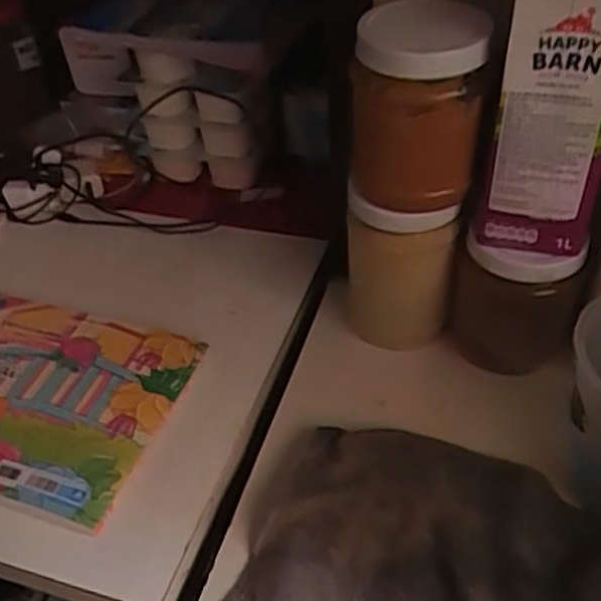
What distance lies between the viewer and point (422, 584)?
0.469 meters

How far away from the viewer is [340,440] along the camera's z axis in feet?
1.784

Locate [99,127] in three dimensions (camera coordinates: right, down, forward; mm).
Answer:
(-253, -219, 898)

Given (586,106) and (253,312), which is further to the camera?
(253,312)

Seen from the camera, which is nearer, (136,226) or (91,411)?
(91,411)

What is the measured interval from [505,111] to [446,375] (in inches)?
9.01

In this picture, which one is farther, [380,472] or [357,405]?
[357,405]

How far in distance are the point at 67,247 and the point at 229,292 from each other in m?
0.209

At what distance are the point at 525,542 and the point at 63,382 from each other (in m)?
0.378

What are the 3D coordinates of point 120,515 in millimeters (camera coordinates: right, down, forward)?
(-129, 154, 512)

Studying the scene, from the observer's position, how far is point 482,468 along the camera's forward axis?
1.731 feet

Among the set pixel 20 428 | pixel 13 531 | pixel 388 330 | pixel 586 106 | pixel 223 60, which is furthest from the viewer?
pixel 223 60

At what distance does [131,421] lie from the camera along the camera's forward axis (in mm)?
557

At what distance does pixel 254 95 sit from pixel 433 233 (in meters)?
0.296

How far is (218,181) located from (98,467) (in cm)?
39.8

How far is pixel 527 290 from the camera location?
0.536 m

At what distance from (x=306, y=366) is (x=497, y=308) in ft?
0.545

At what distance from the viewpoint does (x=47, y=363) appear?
61.1cm

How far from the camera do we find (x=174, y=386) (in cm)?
58.6

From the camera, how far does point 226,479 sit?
1.745 ft

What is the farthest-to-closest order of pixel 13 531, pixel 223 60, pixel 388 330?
pixel 223 60 → pixel 388 330 → pixel 13 531

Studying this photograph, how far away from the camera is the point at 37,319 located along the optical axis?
0.652 m

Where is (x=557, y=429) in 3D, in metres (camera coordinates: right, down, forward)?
(0.188, 0.095, 0.528)
